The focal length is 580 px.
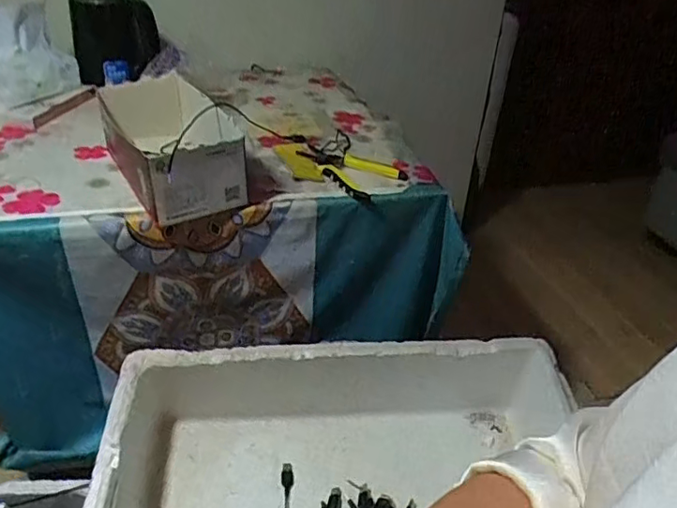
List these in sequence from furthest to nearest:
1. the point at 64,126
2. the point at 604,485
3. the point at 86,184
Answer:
the point at 64,126 → the point at 86,184 → the point at 604,485

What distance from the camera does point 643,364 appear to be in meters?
1.353

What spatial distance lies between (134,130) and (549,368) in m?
0.670

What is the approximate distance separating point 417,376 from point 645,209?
101.8 centimetres

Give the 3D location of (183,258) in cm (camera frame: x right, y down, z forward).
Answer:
(-20.2, 0.6, 75.7)

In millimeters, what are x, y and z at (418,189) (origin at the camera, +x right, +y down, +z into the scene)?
(114, -91, 826)

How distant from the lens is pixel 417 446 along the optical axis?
2.791ft

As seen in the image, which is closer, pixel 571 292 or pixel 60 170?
pixel 60 170

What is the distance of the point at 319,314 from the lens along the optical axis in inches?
34.55

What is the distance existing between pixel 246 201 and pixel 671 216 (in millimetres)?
1252

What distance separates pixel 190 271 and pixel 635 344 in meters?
1.084

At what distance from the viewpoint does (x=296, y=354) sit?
77.9 centimetres

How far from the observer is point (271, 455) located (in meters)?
0.822

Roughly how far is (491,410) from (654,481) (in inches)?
26.97

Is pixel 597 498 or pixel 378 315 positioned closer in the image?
pixel 597 498

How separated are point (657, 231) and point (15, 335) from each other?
60.47 inches

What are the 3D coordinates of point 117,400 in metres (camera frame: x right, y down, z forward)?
(-0.278, 0.185, 0.731)

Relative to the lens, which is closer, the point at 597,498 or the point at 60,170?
the point at 597,498

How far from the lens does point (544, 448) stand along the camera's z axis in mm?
358

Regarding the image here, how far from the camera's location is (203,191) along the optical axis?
0.714 meters

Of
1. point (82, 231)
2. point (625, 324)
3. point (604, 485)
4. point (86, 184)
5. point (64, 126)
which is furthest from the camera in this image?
point (625, 324)

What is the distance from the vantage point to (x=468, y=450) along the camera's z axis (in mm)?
847

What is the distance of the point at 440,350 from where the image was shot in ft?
2.611
